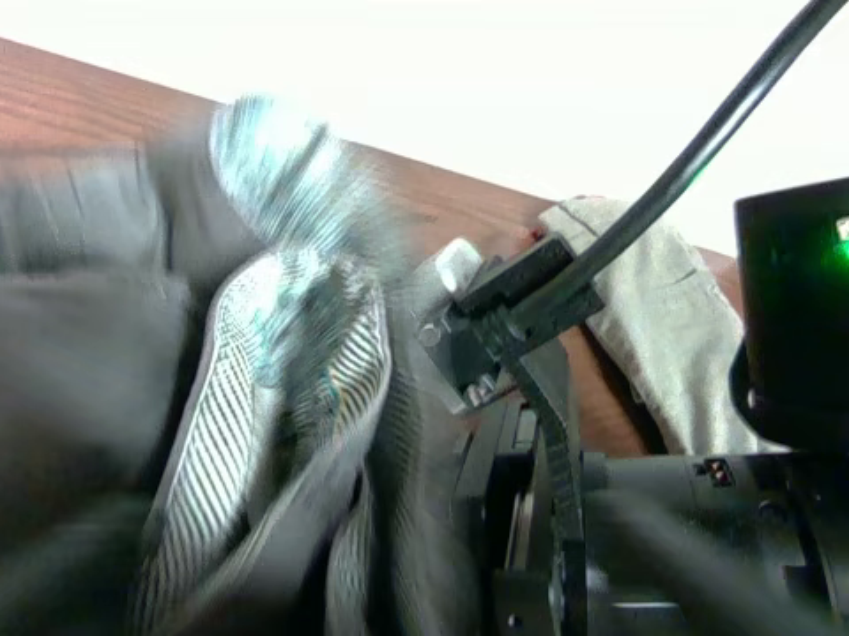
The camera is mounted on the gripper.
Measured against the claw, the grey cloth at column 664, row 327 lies right.
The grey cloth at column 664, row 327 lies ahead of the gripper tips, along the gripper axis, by 313 millimeters.
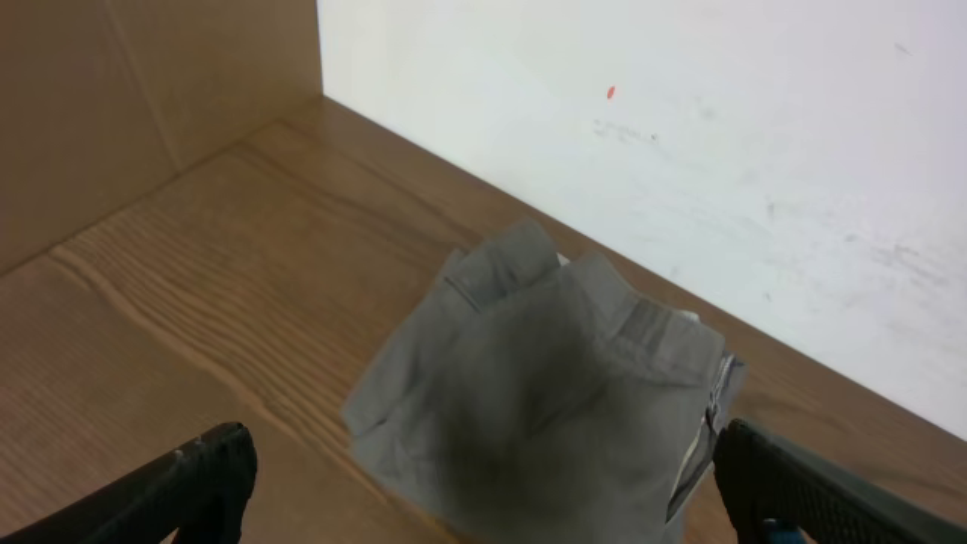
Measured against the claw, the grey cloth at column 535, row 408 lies right.
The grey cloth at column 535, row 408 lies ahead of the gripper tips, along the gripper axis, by 223 millimeters.
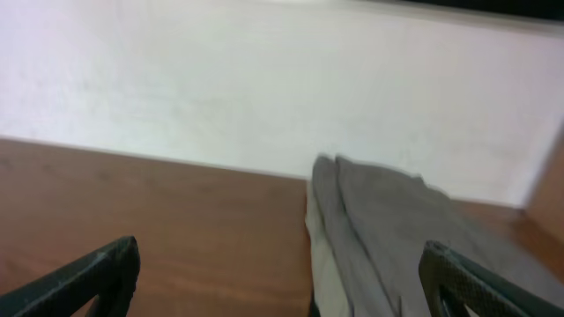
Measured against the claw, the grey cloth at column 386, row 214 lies right.
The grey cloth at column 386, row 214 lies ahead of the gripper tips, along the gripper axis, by 284 millimeters.
